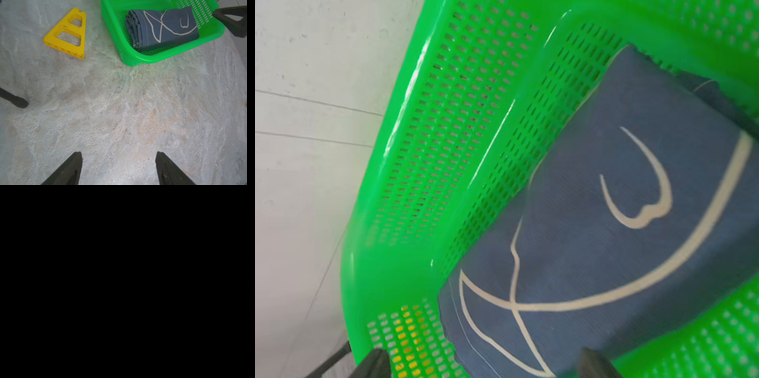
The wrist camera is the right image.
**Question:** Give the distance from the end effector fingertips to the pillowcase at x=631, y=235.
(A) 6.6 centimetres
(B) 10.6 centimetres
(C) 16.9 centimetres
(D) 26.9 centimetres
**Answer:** B

